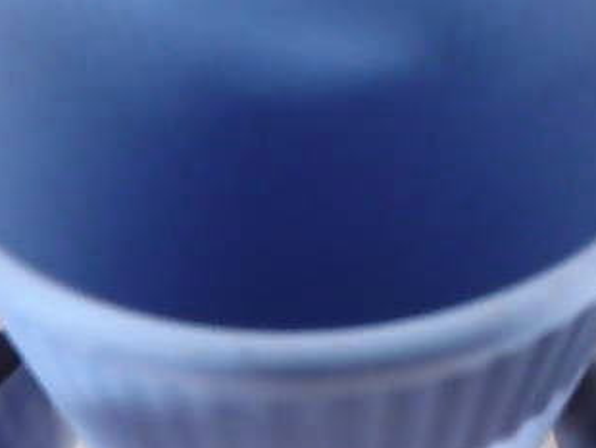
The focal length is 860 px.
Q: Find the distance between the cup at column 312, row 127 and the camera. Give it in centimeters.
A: The depth is 13.4 cm.
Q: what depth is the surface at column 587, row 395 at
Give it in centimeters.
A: 10.5 cm.
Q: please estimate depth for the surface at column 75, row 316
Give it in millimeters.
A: Estimated at 64 mm.
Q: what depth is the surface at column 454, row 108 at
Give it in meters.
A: Maybe 0.124 m.
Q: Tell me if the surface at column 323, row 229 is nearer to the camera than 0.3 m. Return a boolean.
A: true
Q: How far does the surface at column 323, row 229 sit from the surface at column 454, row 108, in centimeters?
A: It comes to 3.3 cm.
